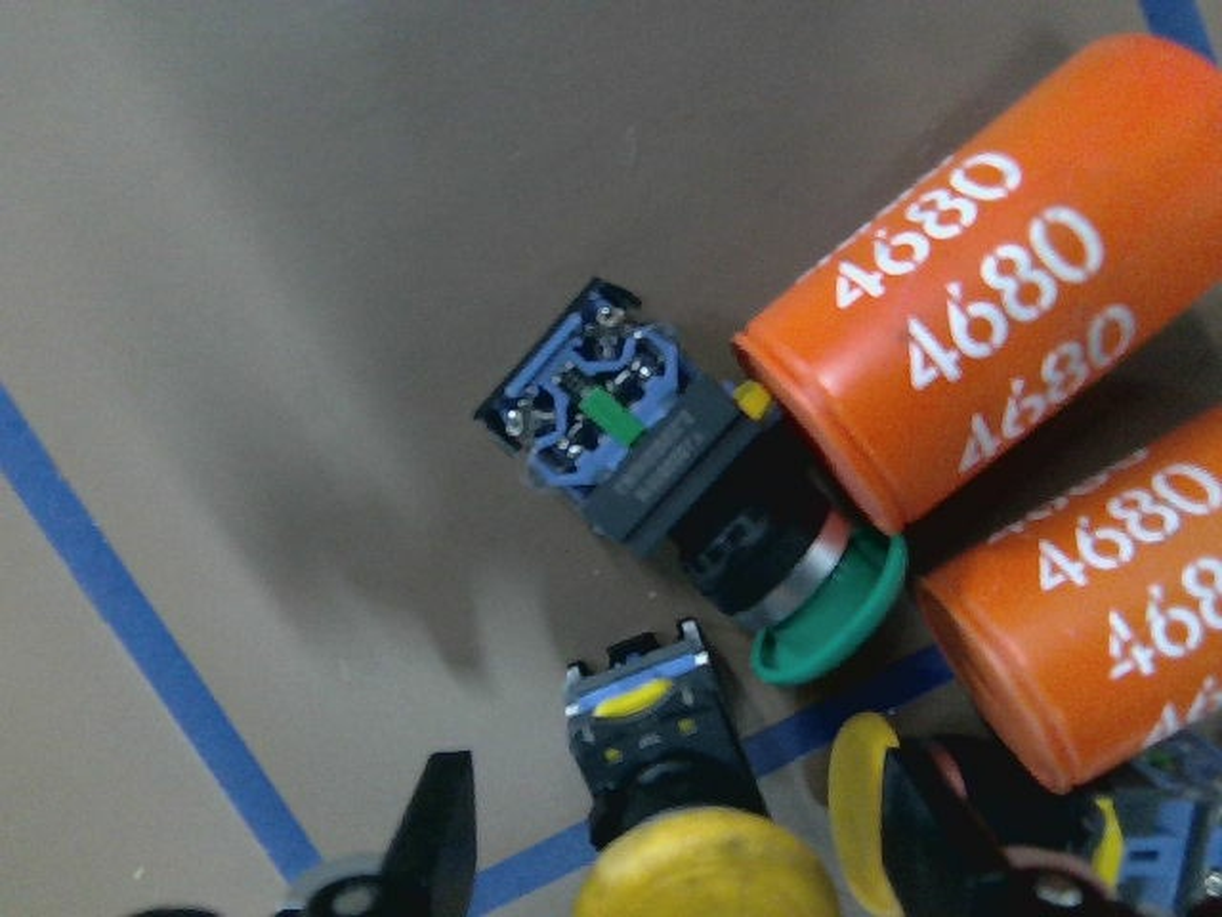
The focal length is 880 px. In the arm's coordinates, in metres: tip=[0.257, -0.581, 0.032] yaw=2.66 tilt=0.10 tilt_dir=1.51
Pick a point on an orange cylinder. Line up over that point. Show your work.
Orange cylinder: at (1062, 237)
Where the gripper would land: (666, 697)
Offset right in the picture: about 0.056 m
Offset up in the picture: about 0.094 m
Picture right, in the arm's axes = (cos(yaw), sin(yaw)) = (cos(2.66), sin(2.66)) = (-0.886, 0.463)
Picture up, in the arm's axes = (-sin(yaw), cos(yaw)) = (-0.463, -0.886)
Move = offset right * picture right + offset up * picture up = 0.056 * (-0.886, 0.463) + 0.094 * (-0.463, -0.886) = (-0.093, -0.057) m
Target = tip + move = (0.257, -0.581) + (-0.093, -0.057) = (0.164, -0.638) m
Distance to move = sqrt((-0.093)^2 + (-0.057)^2) = 0.109 m
Lined up already (within 0.02 m)? 0.109 >= 0.02, so no
